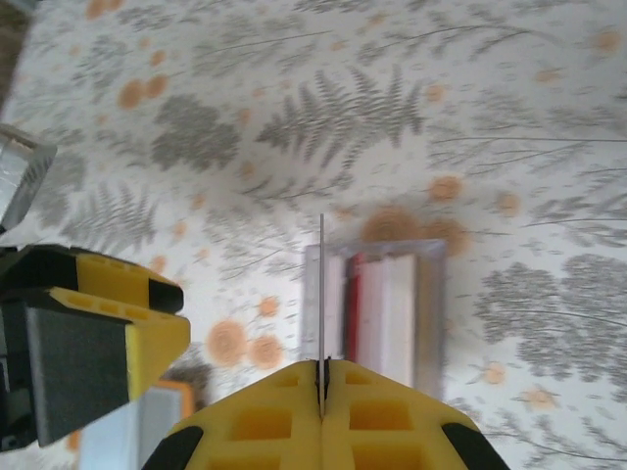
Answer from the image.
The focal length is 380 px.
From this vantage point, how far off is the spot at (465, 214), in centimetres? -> roughly 28.2 centimetres
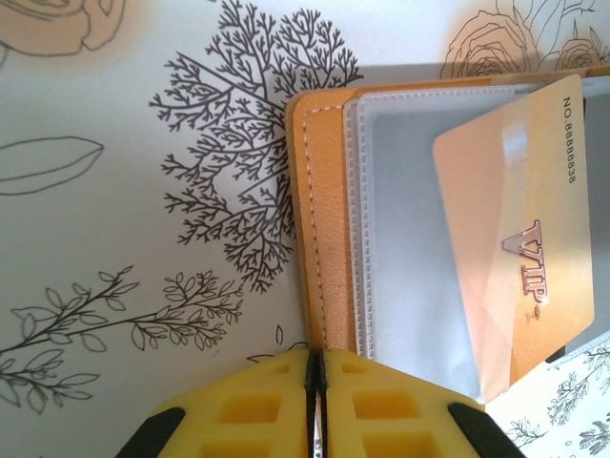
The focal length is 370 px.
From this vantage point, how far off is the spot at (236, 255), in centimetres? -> roughly 8.0 centimetres
